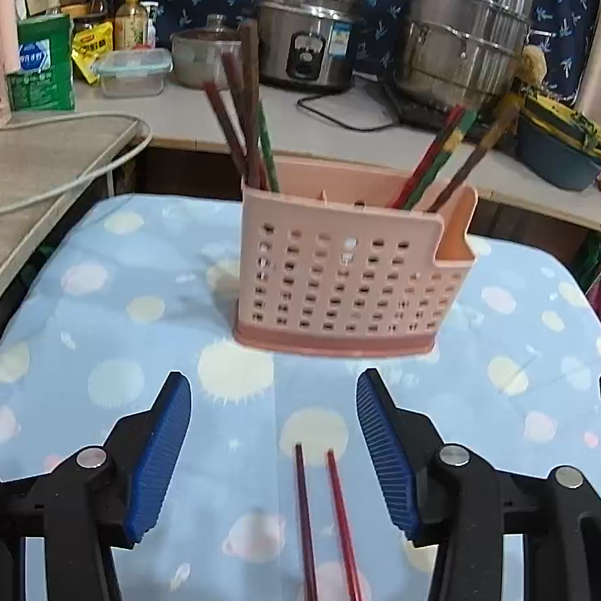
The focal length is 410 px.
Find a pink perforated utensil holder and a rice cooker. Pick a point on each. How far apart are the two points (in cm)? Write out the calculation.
Pink perforated utensil holder: at (341, 274), depth ≈ 28.8 cm
Rice cooker: at (308, 18), depth ≈ 69.7 cm
Gap in the image plane ≈ 50.9 cm
Depth gap = 69.7 − 28.8 = 40.9 cm
Straight-line distance = √(gap in the image plane² + depth gap²) = √(50.9² + 40.9²) = 65.3 cm
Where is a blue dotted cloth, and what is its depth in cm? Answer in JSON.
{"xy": [136, 294], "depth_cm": 36.7}
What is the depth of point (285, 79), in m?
0.786
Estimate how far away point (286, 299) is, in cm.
30.6
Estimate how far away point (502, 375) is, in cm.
33.2
